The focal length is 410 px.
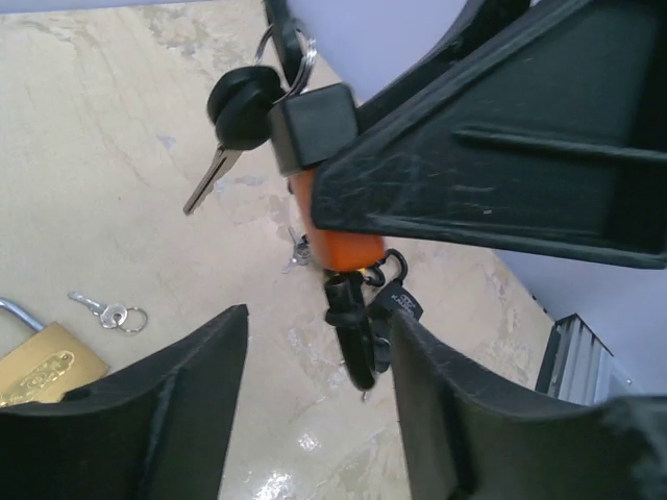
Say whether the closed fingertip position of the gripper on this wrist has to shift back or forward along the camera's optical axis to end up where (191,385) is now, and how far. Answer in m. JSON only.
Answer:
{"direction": "back", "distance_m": 0.054}

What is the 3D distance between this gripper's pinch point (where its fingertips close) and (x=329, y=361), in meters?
0.26

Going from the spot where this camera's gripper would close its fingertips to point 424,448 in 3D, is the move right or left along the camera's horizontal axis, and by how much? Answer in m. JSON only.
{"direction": "right", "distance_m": 0.030}

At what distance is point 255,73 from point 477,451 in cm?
9.3

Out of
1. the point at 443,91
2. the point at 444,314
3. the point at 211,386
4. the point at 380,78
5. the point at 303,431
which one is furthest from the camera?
the point at 380,78

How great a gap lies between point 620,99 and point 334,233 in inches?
2.74

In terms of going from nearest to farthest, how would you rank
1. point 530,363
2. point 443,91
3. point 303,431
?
point 443,91 < point 303,431 < point 530,363

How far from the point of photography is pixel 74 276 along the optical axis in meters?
0.31

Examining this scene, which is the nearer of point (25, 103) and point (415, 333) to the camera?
point (415, 333)

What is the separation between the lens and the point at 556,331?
25.63 inches

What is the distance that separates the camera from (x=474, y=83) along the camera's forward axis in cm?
8.5

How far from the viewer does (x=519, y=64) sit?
0.277 feet

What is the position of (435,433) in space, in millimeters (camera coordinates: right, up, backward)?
(22, -42, -93)

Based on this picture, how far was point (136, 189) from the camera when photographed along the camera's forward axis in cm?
37.3

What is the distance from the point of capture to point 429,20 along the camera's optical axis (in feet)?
1.93

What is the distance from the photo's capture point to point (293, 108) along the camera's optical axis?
8.8 centimetres

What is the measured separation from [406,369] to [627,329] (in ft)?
2.32

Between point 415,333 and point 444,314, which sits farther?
point 444,314

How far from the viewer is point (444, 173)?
8.8 centimetres

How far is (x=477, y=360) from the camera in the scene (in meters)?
0.52

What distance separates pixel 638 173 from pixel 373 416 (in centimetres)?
35.7

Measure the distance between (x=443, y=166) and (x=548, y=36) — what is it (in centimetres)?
3.3

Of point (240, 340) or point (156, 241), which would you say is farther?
point (156, 241)

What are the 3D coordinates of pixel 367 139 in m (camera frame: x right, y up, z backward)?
(0.006, 0.024, -0.086)

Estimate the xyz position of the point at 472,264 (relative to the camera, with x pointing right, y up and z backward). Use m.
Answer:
(0.198, -0.016, -0.608)

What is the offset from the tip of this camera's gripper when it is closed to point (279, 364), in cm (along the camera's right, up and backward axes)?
(-4.7, -7.6, -22.1)

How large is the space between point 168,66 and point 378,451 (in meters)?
0.47
